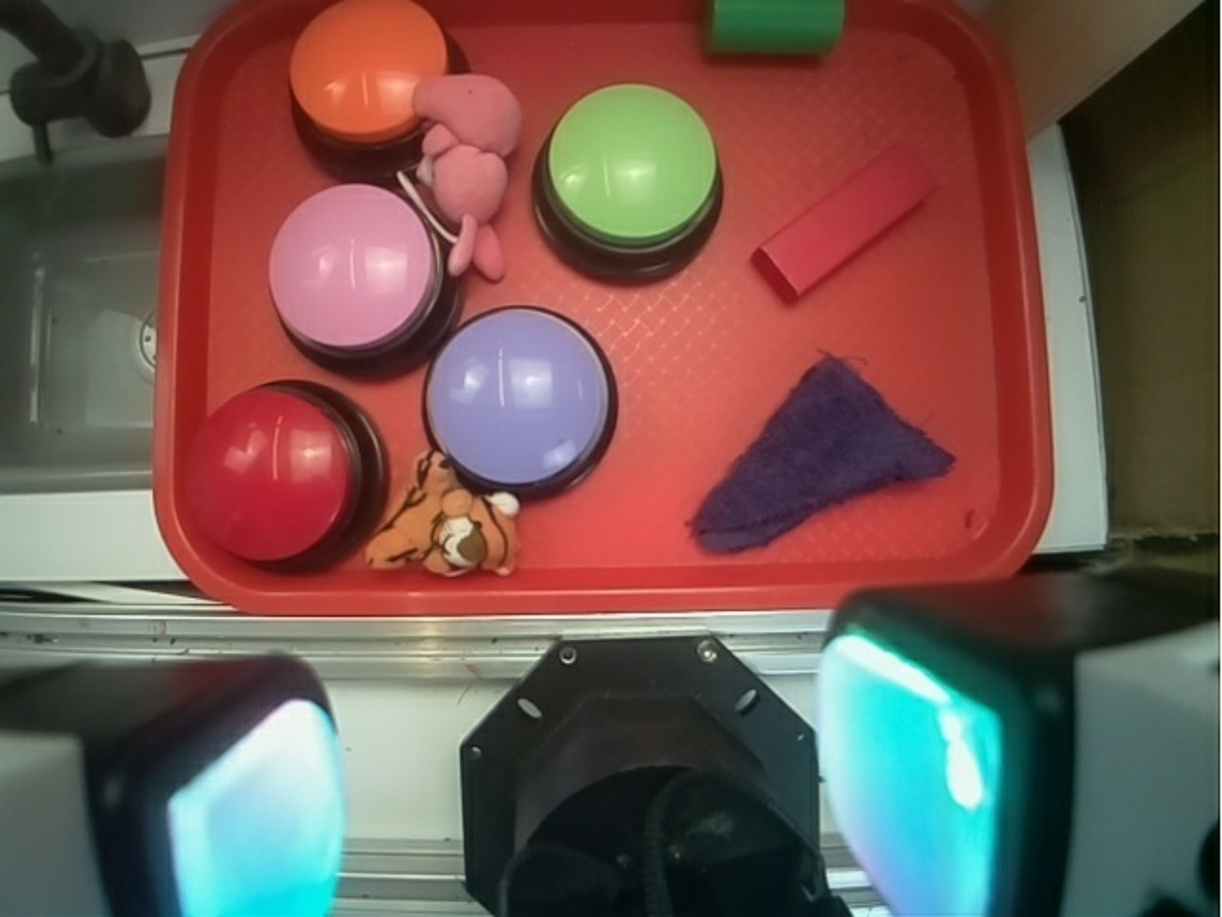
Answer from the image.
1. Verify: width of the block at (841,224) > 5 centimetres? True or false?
False
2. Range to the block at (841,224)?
Approx. 28.2 centimetres
